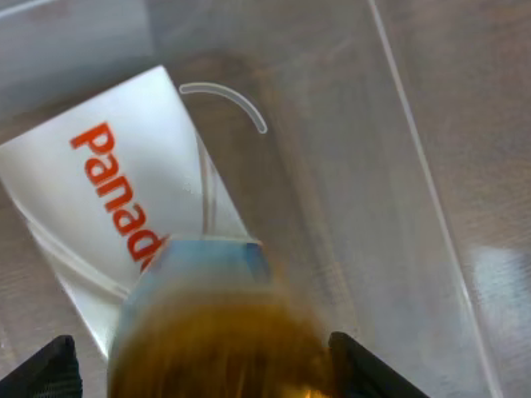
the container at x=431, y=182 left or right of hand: right
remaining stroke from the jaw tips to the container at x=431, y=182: 6.8 cm
